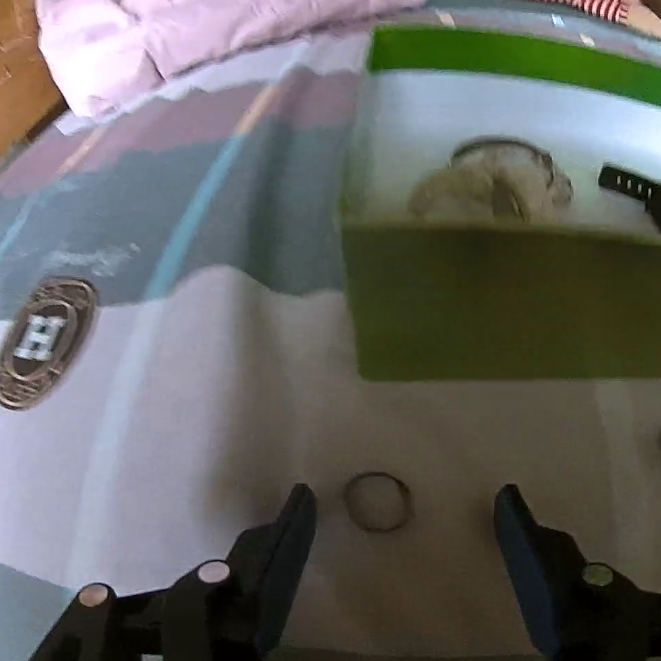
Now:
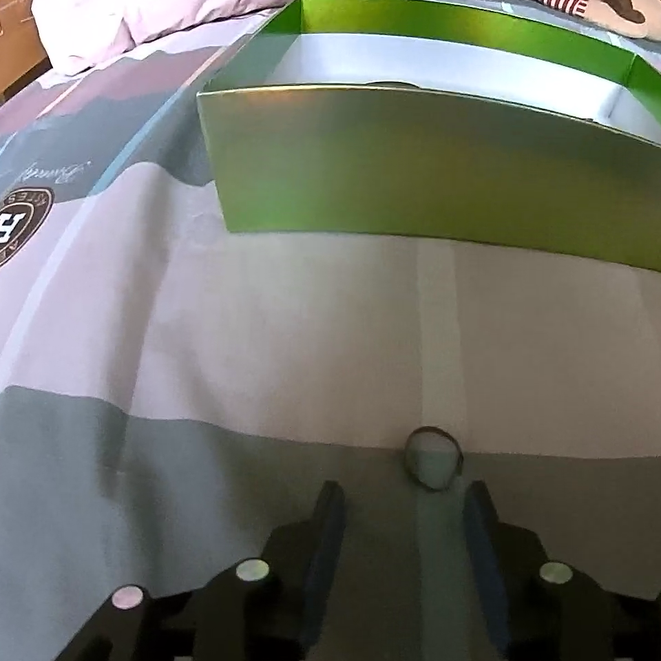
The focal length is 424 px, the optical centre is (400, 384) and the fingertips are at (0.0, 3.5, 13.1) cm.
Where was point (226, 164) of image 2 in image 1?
[371, 308]
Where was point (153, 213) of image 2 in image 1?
[252, 347]
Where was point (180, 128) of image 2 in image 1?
[255, 209]
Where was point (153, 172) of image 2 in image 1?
[236, 281]
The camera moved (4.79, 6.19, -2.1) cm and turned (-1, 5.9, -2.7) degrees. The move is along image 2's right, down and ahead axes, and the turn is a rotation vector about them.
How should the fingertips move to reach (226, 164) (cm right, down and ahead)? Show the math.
Match in image 1: (371, 308)
Lens distortion: too large to triangulate
Estimated depth ≈ 14.0 cm
Right of the camera ≈ -6.8 cm
Down from the camera ≈ -8.6 cm
Offset = (right, down, depth) − fingertips = (-6.8, -8.6, 14.0) − (0.0, 3.5, 13.1) = (-6.8, -12.1, 0.9) cm
Would the fingertips close on that exact spot? no
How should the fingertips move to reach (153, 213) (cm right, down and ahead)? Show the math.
Match in image 1: (252, 347)
Lens distortion: too large to triangulate
Estimated depth ≈ 16.6 cm
Right of the camera ≈ -11.9 cm
Down from the camera ≈ -8.2 cm
Offset = (right, down, depth) − fingertips = (-11.9, -8.2, 16.6) − (0.0, 3.5, 13.1) = (-11.9, -11.7, 3.5) cm
Would the fingertips close on that exact spot? no
